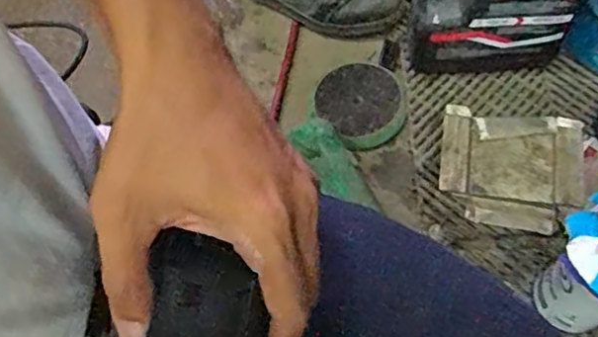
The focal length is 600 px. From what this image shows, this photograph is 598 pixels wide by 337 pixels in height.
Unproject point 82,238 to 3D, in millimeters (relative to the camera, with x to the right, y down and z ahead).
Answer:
(-129, 42, 351)

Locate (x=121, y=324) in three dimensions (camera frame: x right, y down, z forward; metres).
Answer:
(-0.082, 0.072, 0.270)

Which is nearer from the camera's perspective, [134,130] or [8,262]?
[134,130]

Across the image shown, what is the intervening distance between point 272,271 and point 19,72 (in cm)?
14.8

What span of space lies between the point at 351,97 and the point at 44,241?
2.053ft

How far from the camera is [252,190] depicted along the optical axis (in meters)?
0.263

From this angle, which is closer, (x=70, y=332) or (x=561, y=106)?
(x=70, y=332)

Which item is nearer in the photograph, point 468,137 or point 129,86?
point 129,86

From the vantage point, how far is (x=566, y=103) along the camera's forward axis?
863 millimetres

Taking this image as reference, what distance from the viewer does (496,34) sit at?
808 millimetres

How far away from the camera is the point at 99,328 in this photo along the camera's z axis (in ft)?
1.164

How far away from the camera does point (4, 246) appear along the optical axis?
28.9 cm

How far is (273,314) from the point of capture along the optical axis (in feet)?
0.897

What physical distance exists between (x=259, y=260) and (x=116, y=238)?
64mm

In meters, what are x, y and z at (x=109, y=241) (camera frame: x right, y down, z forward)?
(-0.084, 0.032, 0.261)

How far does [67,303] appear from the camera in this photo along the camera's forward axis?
0.337 m

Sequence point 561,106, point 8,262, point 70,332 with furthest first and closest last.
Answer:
point 561,106, point 70,332, point 8,262

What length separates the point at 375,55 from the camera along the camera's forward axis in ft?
3.191

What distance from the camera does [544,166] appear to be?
32.16 inches

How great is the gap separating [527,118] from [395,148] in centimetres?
18.7

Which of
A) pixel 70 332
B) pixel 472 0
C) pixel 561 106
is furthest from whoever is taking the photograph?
pixel 561 106

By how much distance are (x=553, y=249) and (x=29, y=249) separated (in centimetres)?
66.1

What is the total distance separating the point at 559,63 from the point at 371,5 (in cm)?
28.8
